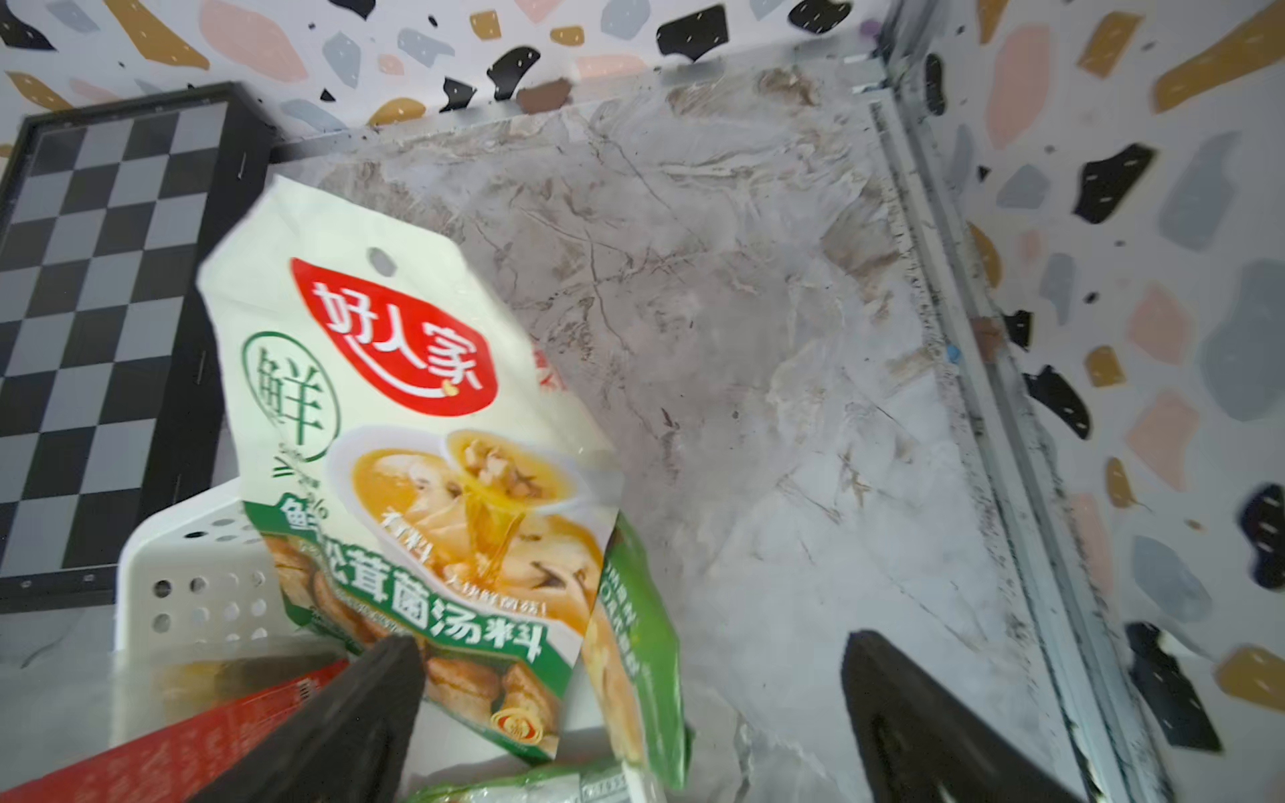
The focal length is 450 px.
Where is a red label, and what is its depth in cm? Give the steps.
Position in the image: (408, 346)
Edges: (300, 292), (495, 396)
Span in pixels = √((495 - 300)² + (396 - 292)²) = 221 px
True span ≈ 7.6 cm
Distance from the camera = focal length · true span / span in pixels = 450 · 7.6 / 221 = 15.5 cm
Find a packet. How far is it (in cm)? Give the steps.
Position in the image: (430, 472)
Edges: (217, 337), (602, 570)
Span in pixels = √((602 - 217)² + (570 - 337)²) = 450 px
True span ≈ 17.6 cm
Distance from the camera = focal length · true span / span in pixels = 450 · 17.6 / 450 = 17.6 cm
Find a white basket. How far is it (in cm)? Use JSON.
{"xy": [198, 589], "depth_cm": 23.2}
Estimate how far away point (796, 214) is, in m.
0.311
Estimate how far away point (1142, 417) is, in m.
0.238
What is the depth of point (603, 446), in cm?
14.5
